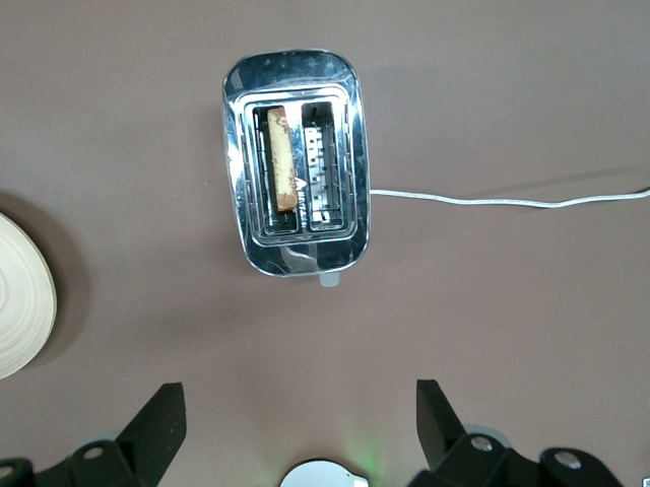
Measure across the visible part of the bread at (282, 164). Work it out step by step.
Actual size ≈ 10.9 cm
Edge pixels: (276, 109), (288, 210)
Size in pixels = √((288 − 276)² + (210 − 109)²) = 102 px
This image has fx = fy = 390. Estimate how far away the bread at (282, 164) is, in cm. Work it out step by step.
Distance from the camera = focal length × actual size ÷ size in pixels = 390 × 10.9 ÷ 102 = 41.7 cm
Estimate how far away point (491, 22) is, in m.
0.583
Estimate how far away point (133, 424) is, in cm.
12.0
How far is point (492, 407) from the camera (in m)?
0.718
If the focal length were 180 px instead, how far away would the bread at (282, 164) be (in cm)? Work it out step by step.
Distance from the camera = focal length × actual size ÷ size in pixels = 180 × 10.9 ÷ 102 = 19.2 cm
